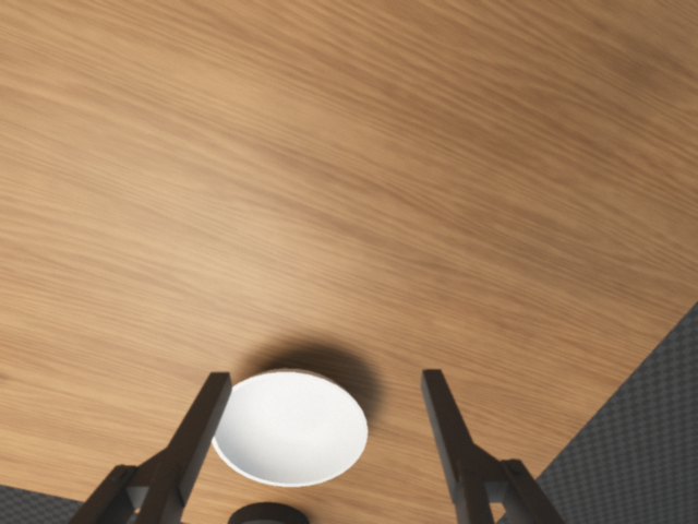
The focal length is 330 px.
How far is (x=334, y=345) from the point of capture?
0.268m

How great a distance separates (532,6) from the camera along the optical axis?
18.3 cm

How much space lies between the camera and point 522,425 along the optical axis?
1.009ft

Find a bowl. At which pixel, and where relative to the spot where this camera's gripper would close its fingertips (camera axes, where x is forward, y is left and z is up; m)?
(290, 428), offset (0.142, 0.042, -0.094)

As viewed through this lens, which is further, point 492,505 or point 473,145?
point 492,505

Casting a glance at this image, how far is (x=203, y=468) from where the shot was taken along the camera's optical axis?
1.050 feet

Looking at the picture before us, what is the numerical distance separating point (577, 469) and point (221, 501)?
4.731 feet

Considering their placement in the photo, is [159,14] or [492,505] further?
[492,505]

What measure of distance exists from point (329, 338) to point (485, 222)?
147 mm

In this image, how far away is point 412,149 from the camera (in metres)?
0.211

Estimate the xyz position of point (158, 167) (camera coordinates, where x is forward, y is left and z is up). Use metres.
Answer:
(0.212, 0.122, 0.060)

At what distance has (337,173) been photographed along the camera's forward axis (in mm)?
216

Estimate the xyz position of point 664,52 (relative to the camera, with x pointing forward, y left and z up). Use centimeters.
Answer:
(19.4, -18.5, 12.2)

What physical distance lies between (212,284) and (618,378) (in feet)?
1.148

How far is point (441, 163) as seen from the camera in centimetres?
21.5

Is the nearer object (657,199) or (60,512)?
(657,199)

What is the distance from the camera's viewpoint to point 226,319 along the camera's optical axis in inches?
10.08

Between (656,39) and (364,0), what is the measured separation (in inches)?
6.68
